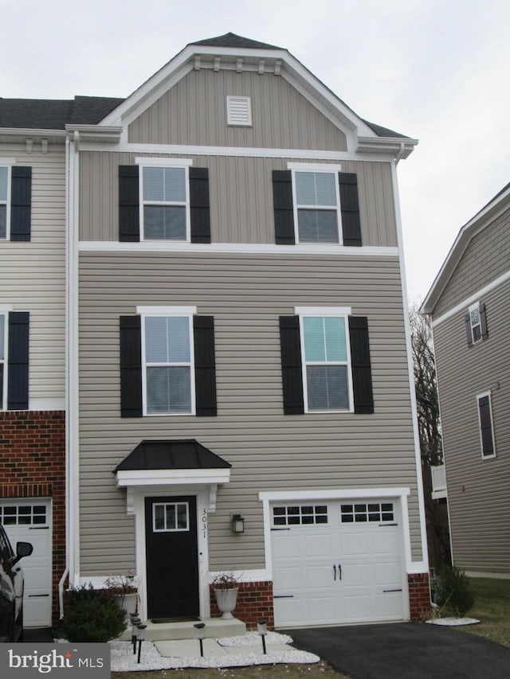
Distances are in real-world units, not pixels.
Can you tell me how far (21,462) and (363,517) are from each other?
238 inches

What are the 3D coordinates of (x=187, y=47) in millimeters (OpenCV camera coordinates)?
(-1257, -5460, 15914)

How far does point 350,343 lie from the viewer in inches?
607

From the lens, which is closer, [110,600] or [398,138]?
[110,600]

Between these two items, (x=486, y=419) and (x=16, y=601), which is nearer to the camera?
(x=16, y=601)

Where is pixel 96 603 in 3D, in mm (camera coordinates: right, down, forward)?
(-2224, 3719, 11984)

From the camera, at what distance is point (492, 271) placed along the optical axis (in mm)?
21531

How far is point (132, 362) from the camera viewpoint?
14.6m

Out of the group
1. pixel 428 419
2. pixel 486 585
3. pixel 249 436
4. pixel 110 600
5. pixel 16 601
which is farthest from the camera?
pixel 428 419

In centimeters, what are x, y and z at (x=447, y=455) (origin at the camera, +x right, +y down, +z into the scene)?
(557, 337, 2467)

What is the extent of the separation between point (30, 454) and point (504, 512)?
1203 cm

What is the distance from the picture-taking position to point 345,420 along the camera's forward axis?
595 inches

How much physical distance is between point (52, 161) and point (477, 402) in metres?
12.7

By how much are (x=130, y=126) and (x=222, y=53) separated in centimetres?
228

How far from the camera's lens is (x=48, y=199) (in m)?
15.8

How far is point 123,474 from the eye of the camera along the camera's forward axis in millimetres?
13680

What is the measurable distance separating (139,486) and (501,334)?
35.8ft

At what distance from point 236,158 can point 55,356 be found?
493 cm

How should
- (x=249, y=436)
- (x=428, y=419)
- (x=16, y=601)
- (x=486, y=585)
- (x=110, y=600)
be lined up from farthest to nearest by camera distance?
1. (x=428, y=419)
2. (x=486, y=585)
3. (x=249, y=436)
4. (x=110, y=600)
5. (x=16, y=601)

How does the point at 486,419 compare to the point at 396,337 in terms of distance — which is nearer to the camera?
the point at 396,337

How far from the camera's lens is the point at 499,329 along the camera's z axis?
829 inches

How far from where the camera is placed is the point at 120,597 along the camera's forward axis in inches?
522

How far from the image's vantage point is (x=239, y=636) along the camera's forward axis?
1302cm
